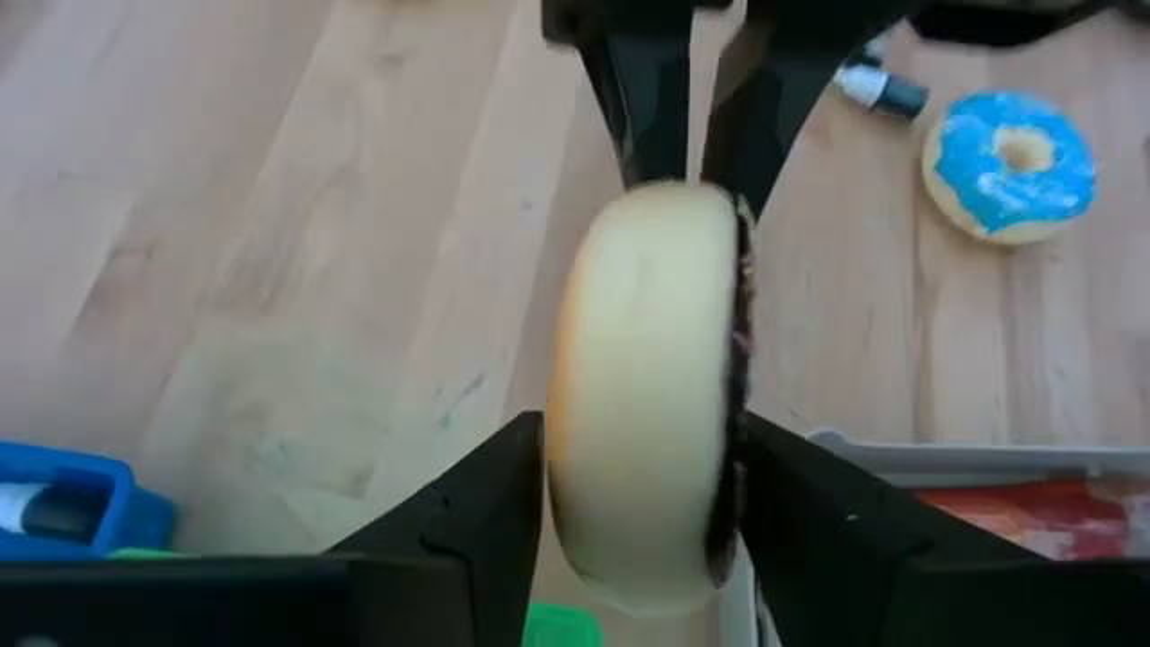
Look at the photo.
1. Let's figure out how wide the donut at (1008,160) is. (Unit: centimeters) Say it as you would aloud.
eight centimetres
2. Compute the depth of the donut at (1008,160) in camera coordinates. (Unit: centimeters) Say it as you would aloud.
twenty-nine centimetres
